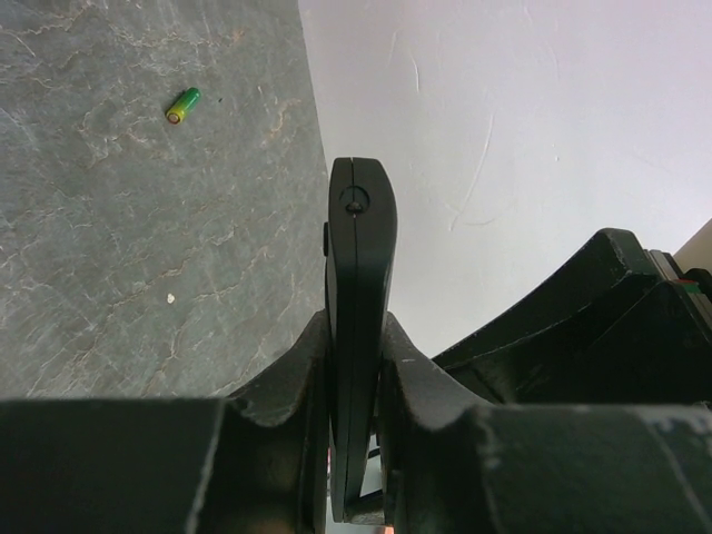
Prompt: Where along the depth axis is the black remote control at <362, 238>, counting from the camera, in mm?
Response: 89 mm

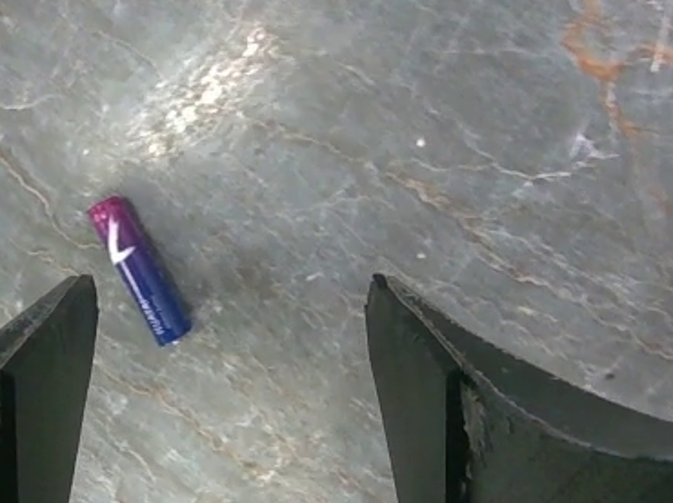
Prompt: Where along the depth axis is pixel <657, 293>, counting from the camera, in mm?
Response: 186 mm

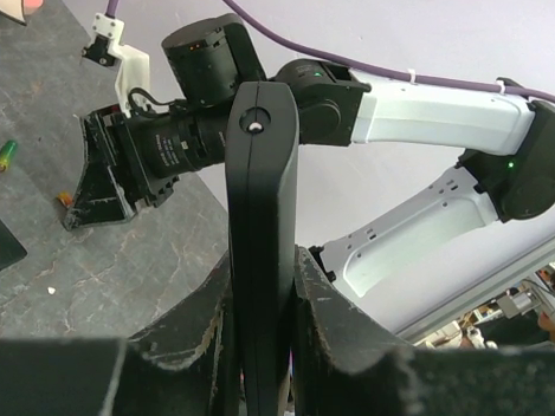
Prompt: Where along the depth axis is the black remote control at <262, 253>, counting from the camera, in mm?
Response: 88 mm

